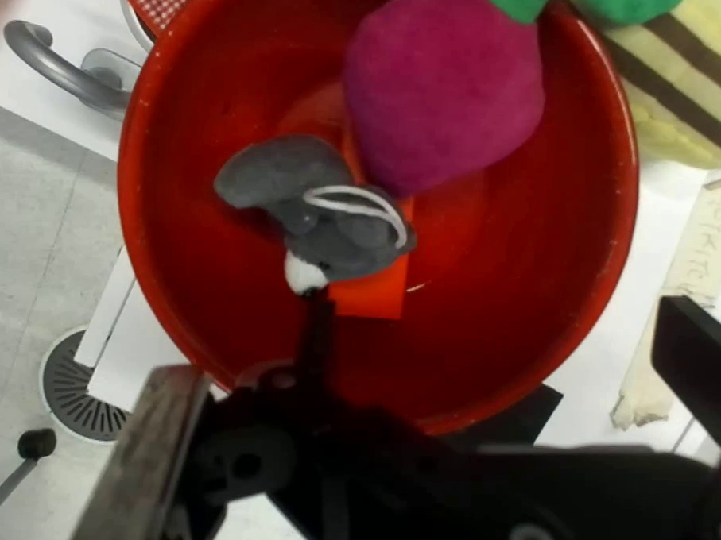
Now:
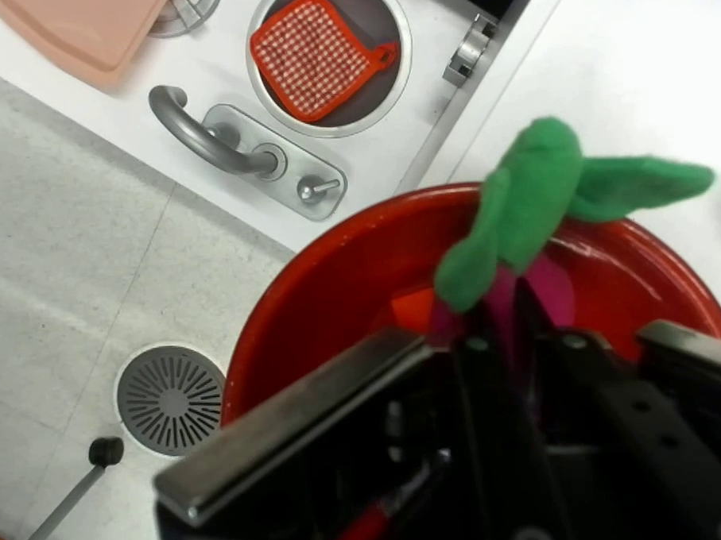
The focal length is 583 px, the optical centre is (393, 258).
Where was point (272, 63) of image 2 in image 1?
[148, 4]
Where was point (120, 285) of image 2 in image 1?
[34, 270]
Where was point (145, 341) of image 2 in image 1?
[67, 326]
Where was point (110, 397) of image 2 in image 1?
[35, 388]
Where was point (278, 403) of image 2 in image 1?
on the gripper
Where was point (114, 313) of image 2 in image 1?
[31, 300]
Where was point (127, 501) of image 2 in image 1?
[66, 493]
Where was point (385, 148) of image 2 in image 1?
hidden
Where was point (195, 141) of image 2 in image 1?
[62, 76]
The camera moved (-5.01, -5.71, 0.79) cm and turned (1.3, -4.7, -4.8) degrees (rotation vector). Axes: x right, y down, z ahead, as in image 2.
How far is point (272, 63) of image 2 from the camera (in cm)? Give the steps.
Match in image 1: (148, 4)
Lens distortion: small
Corrected for the turn = (148, 4) rotated by (-1.3, 4.7, 4.8) degrees = (225, 10)
Parallax in y = 10 − 63 = -53 px
Pixels from centre = 10 − 258 = -248 px
Depth = (focal length × move down − pixels from centre × move ahead) / parallax = (583 × (-5.71) − (-248) × 0.79) / (-53) = (-3328.93 − (-195.92)) / (-53) = -3133.01 / (-53) = 59.1 cm
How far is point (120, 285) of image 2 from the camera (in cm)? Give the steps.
Match in image 1: (34, 270)
Lens distortion: small
Corrected for the turn = (34, 270) rotated by (-1.3, 4.7, 4.8) degrees = (97, 256)
Parallax in y = 256 − 285 = -29 px
Pixels from centre = 256 − 258 = -2 px
Depth = (focal length × move down − pixels from centre × move ahead) / parallax = (583 × (-5.71) − (-2) × 0.79) / (-29) = (-3328.93 − (-1.58)) / (-29) = -3327.35 / (-29) = 114.7 cm
